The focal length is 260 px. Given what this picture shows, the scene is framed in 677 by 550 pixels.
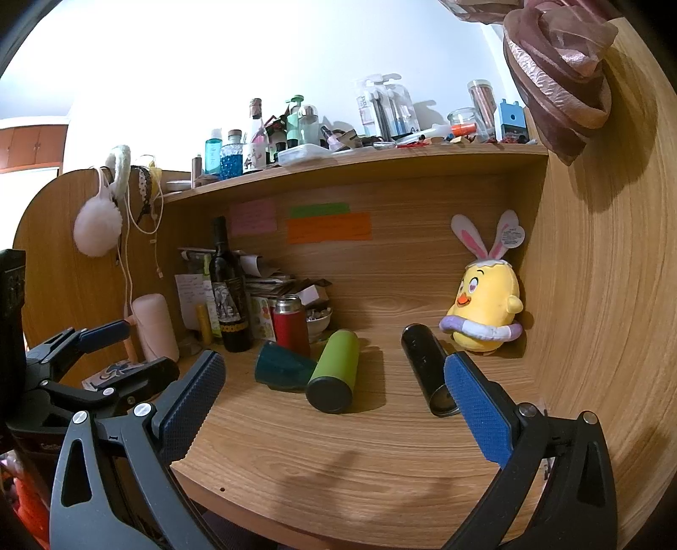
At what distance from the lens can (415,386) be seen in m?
0.384

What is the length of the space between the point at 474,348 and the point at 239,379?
433 mm

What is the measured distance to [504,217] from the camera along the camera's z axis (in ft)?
1.435

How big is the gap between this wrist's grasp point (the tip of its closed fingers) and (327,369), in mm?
243

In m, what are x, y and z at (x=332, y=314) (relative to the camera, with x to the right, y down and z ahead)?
(-0.002, 0.084, 0.659)

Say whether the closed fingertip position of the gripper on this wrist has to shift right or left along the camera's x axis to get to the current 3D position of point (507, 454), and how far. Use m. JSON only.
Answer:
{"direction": "right", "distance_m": 0.051}

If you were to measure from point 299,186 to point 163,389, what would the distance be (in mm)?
500

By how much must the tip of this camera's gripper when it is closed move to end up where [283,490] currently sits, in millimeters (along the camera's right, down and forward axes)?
(-54, 187, 80)

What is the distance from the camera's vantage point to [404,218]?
21.69 inches

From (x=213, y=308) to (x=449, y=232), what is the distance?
0.560 metres

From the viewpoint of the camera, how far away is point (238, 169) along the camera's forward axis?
17.63 inches

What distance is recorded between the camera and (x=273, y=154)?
47.4 centimetres

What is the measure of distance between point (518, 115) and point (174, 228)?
778 millimetres

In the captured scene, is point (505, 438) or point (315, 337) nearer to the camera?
point (505, 438)

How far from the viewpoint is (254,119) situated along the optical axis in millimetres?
431

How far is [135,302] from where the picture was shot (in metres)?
0.421

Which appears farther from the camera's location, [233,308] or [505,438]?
[233,308]

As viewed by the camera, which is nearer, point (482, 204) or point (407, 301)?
point (482, 204)

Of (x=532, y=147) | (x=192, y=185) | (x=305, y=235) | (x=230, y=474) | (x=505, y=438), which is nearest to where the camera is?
(x=505, y=438)

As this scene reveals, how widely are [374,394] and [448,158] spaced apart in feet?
1.231

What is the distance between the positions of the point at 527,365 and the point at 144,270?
2.661 feet

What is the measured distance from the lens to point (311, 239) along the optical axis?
2.071 feet

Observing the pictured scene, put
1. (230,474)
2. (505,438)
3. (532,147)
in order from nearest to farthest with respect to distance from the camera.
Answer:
(505,438), (230,474), (532,147)

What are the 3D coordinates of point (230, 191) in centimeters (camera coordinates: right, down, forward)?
(-20.5, -18.0, 47.1)

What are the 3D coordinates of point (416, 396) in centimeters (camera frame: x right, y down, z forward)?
(12.7, 17.5, 35.7)

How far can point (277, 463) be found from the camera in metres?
0.250

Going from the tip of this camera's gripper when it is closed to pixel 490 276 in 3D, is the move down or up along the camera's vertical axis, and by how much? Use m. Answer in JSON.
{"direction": "up", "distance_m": 0.044}
